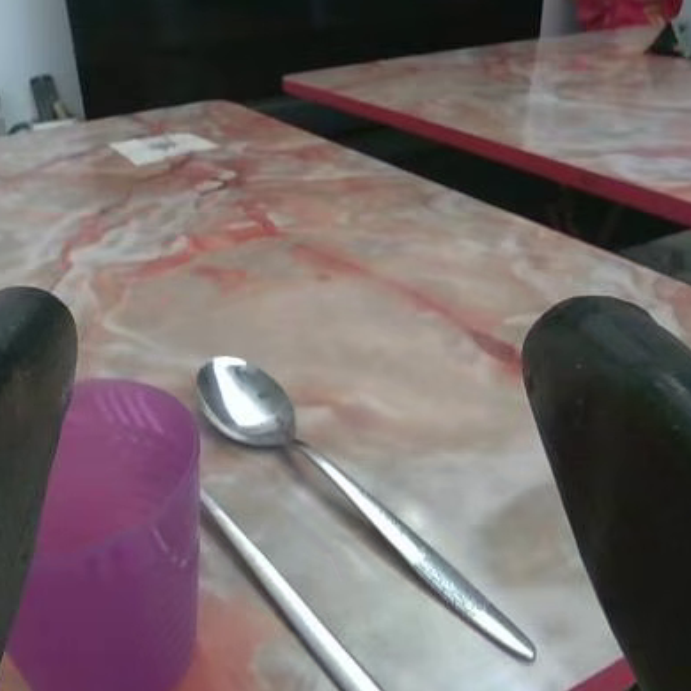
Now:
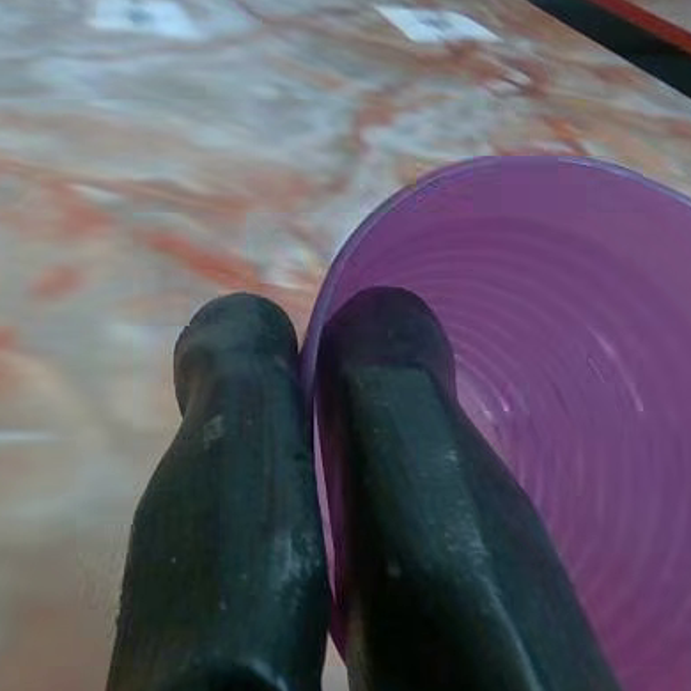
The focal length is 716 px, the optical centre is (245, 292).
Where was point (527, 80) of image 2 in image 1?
[232, 175]
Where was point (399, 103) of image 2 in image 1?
[111, 221]
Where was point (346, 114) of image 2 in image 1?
[59, 242]
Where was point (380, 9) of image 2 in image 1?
[113, 146]
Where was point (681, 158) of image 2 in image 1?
[352, 208]
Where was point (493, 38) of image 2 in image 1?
[211, 146]
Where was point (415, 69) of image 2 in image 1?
[133, 190]
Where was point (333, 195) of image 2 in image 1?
hidden
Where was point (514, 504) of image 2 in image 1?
on the gripper
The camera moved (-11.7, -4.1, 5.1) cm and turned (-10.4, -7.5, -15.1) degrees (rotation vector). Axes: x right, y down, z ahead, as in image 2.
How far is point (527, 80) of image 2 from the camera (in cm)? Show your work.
In image 1: (232, 175)
Lens distortion: small
With the camera's turn undone = (232, 175) rotated by (10.4, 7.5, 15.1) degrees = (377, 49)
Shift in x = 377 - 527 = -150 px
Pixels from centre = 377 - 245 = 132 px
Depth = (focal length × move right - pixels from centre × move ahead) / shift = (716 × (-11.7) - 132 × 5.1) / (-150) = (-8377.2 - 673.2) / (-150) = -9050.4 / (-150) = 60.3 cm
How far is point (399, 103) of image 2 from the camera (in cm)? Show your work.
In image 1: (111, 221)
Lens distortion: small
With the camera's turn undone = (111, 221) rotated by (10.4, 7.5, 15.1) degrees = (243, 68)
Shift in x = 243 - 399 = -156 px
Pixels from centre = 243 - 245 = -2 px
Depth = (focal length × move right - pixels from centre × move ahead) / shift = (716 × (-11.7) - (-2) × 5.1) / (-156) = (-8377.2 - (-10.2)) / (-156) = -8367 / (-156) = 53.6 cm
